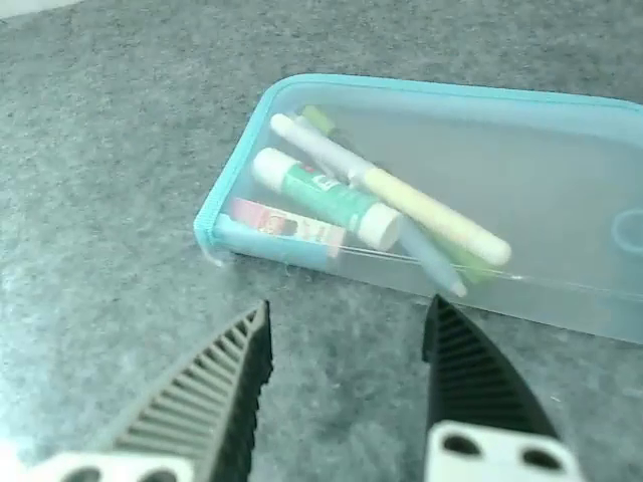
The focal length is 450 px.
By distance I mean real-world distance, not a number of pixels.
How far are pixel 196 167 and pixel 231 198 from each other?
0.132 ft

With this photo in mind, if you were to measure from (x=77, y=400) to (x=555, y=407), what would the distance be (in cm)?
18.9

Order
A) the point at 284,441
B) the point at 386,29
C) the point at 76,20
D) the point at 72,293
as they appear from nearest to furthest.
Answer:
1. the point at 284,441
2. the point at 72,293
3. the point at 386,29
4. the point at 76,20

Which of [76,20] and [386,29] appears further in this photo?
[76,20]

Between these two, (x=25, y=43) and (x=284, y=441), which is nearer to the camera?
(x=284, y=441)

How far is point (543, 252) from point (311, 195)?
0.343ft

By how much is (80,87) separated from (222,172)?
0.429 feet

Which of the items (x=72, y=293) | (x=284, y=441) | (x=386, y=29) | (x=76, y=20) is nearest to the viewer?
(x=284, y=441)

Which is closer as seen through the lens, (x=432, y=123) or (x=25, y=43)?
(x=432, y=123)

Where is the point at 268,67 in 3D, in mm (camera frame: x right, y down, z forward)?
(-31, -107, 273)

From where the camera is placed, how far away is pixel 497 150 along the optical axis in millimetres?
222

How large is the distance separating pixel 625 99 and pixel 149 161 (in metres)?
0.249

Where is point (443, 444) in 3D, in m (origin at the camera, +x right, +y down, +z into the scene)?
(0.021, 0.033, 0.076)

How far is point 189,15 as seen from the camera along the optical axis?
31.4 centimetres

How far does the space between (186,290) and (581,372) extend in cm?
16.6

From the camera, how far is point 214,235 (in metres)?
0.210

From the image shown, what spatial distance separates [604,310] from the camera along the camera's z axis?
179mm

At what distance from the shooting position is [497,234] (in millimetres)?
199

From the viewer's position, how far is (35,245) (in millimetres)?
234

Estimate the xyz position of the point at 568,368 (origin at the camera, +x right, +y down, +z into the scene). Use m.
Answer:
(0.093, 0.046, 0.171)

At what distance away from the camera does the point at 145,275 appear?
0.216 m

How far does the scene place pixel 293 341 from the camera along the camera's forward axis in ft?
0.623

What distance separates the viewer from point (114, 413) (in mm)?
187
